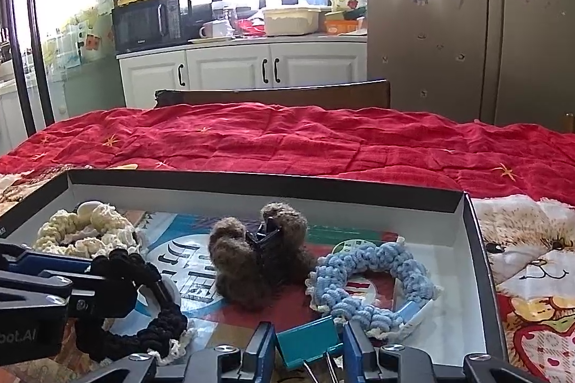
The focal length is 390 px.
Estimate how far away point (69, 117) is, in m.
1.724
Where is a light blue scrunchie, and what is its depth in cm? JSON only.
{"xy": [376, 284], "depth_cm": 20.8}
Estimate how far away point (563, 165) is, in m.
0.351
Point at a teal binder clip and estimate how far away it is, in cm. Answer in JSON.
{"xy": [305, 350], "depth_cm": 15.0}
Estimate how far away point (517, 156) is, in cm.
37.7
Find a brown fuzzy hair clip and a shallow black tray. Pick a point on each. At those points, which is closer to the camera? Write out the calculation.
Brown fuzzy hair clip: pixel (260, 257), depth ≈ 18.2 cm
Shallow black tray: pixel (260, 181), depth ≈ 25.9 cm
Compare the depths: 18.2 < 25.9
Closer: brown fuzzy hair clip
